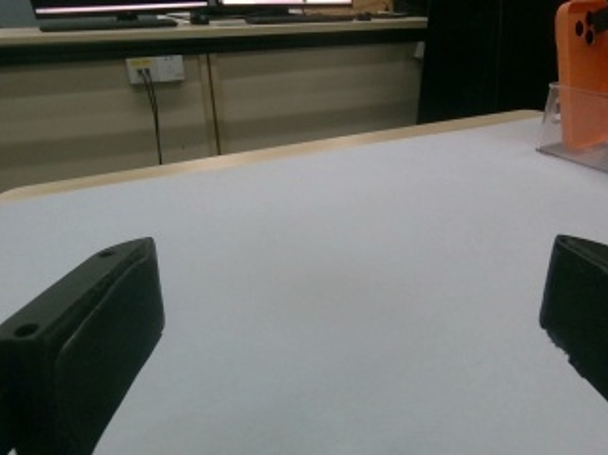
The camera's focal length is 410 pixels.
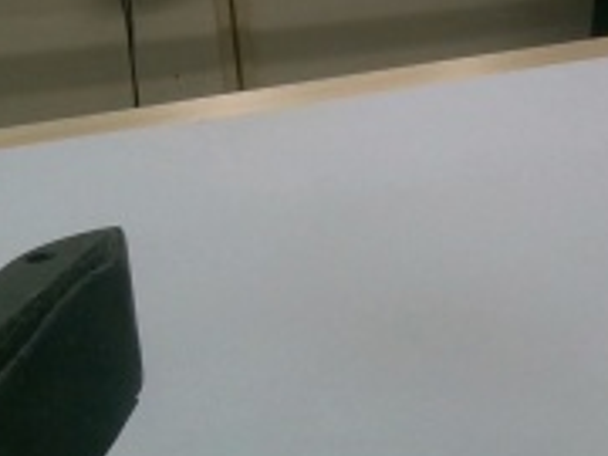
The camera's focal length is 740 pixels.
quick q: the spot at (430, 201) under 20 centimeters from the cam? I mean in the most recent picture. No
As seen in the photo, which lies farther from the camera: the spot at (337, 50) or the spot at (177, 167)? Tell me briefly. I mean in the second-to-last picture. The spot at (337, 50) is the more distant one.
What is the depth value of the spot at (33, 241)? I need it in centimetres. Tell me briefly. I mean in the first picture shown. Its depth is about 30.7 centimeters.
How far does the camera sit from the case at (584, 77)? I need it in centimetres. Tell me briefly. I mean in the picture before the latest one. Maybe 43.6 centimeters.
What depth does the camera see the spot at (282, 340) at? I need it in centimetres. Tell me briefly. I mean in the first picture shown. The spot at (282, 340) sits about 21.8 centimeters away.
